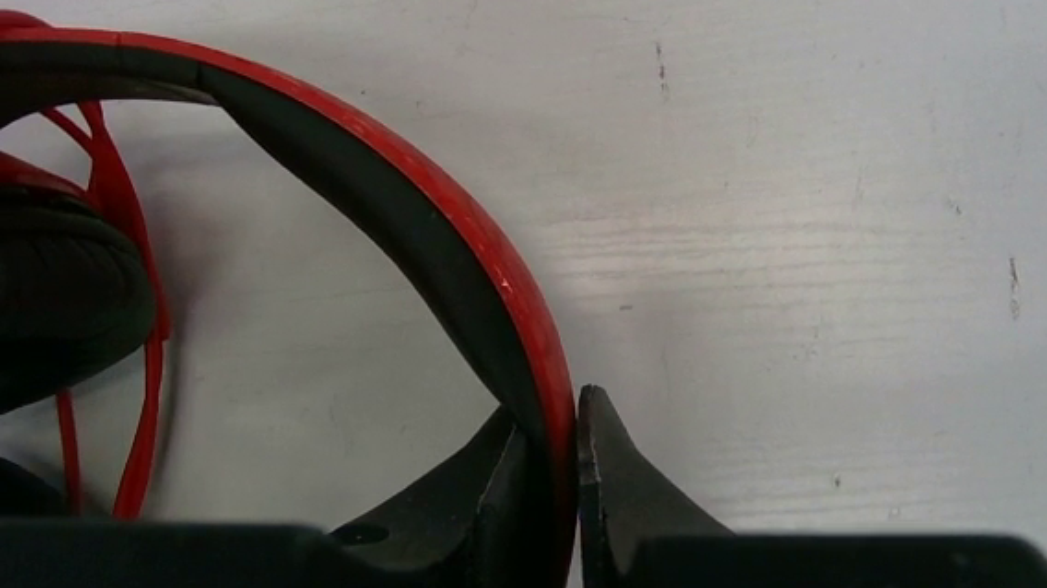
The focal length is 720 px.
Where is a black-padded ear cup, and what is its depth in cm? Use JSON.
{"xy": [76, 286], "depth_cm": 13.9}
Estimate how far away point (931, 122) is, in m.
0.180
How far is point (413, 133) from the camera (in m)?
0.188
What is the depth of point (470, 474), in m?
0.102
